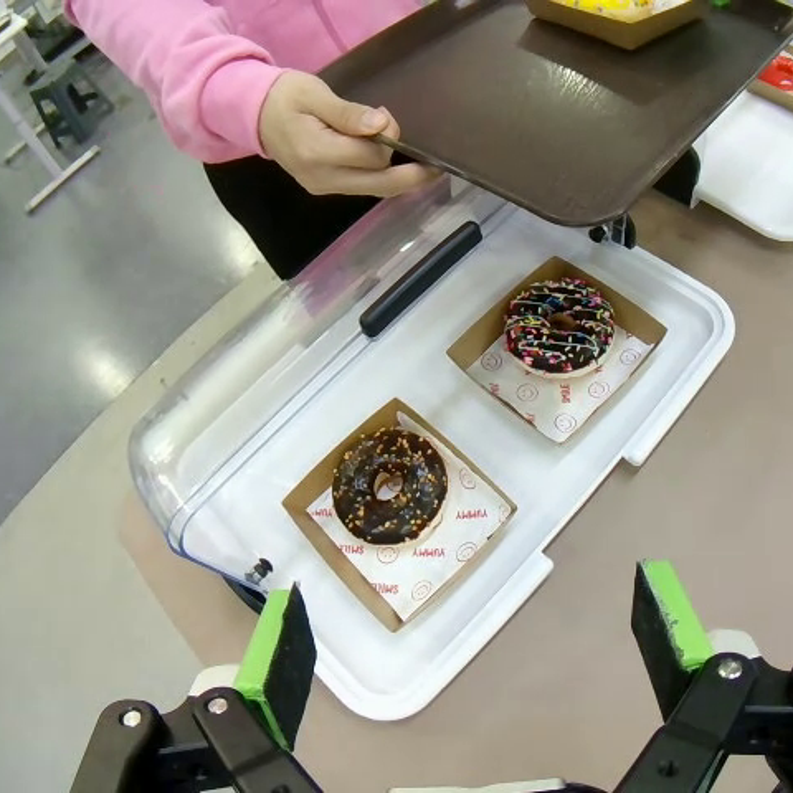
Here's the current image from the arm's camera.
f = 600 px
What's the chocolate donut at column 382, row 455's width (meters)?
Answer: 0.091m
What's the z-distance of the dark grey stool at column 70, row 103 from the camera (meters)?
Answer: 2.437m
